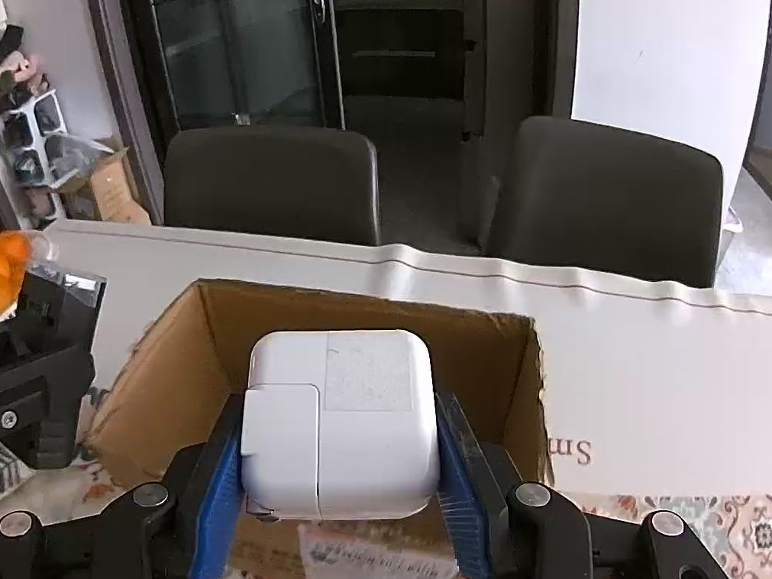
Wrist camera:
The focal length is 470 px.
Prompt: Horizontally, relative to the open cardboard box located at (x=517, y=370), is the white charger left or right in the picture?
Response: Left

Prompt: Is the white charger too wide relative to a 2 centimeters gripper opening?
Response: Yes

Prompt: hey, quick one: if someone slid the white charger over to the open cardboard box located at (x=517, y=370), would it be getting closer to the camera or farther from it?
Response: Farther

